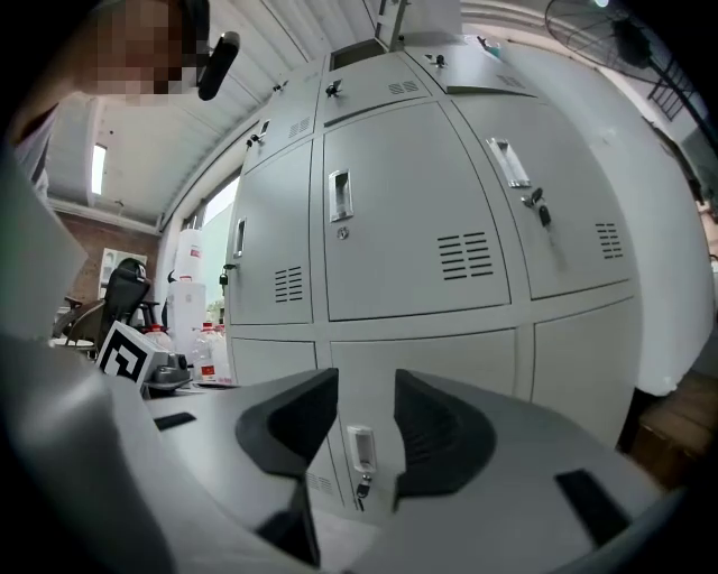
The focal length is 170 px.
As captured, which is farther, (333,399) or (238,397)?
(333,399)

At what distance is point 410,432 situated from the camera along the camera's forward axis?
90 millimetres

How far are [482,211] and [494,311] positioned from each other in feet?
0.452

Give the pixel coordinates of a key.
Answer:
(362,489)

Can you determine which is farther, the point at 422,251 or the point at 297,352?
the point at 297,352

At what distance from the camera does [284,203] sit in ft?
1.059

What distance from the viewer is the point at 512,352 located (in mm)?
169

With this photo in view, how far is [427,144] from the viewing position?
0.757 feet

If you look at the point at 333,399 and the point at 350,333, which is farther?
the point at 350,333

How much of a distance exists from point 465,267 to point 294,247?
0.281 meters

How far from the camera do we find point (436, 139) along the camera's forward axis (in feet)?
0.742

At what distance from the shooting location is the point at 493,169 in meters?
0.192

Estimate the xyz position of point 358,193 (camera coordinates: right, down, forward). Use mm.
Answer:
(-9, -161, 263)

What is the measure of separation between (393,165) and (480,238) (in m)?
0.185

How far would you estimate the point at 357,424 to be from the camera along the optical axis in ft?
0.737

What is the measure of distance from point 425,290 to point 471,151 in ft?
0.815

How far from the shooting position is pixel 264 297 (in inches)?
12.23

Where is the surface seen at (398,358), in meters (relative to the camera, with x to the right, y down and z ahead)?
(0.047, 0.094, 0.217)
